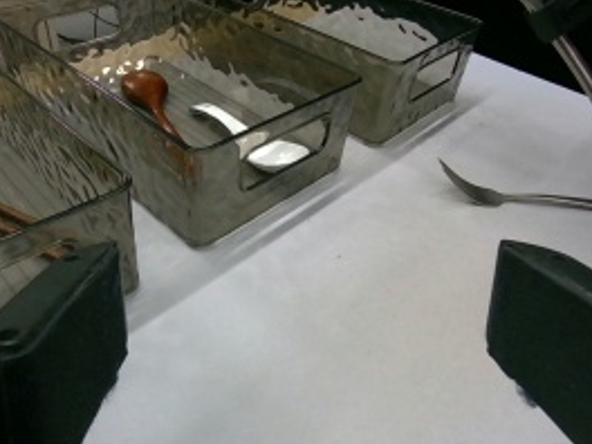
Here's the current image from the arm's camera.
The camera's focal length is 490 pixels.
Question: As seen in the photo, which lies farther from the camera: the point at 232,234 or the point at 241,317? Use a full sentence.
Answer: When the point at 232,234 and the point at 241,317 are compared by camera distance, the farther is the point at 232,234.

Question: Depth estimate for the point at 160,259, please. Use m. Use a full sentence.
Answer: The point at 160,259 sits 0.297 metres from the camera.

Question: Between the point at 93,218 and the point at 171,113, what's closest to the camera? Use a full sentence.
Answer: From the camera's viewpoint, the closer of the point at 93,218 and the point at 171,113 is the point at 93,218.

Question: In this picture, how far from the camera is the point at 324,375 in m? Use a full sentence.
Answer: The point at 324,375 has a depth from the camera of 0.252 metres.

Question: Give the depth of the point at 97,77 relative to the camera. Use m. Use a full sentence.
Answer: Looking through the camera, the point at 97,77 is about 0.457 metres away.

